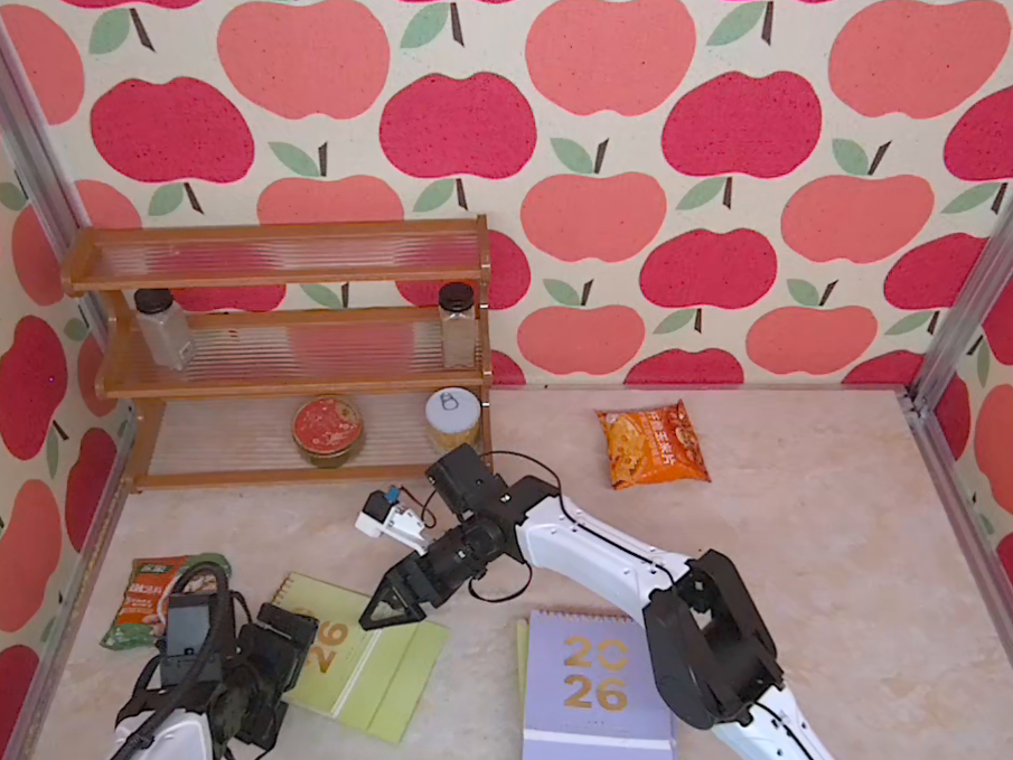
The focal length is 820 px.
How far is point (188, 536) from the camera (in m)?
1.072
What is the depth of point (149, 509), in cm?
110.0
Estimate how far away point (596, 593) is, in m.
0.760
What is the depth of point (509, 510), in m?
0.821
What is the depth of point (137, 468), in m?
1.126
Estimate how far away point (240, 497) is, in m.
1.107
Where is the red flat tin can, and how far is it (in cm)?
(327, 431), 112.0 cm
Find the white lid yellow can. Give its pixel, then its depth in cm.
(452, 411), 111.7 cm
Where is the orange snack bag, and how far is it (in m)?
(638, 440), 1.116 m
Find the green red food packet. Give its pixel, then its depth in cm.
(150, 579), 100.2 cm
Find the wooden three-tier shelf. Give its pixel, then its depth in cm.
(320, 345), 119.4 cm
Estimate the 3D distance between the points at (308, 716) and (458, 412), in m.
0.440
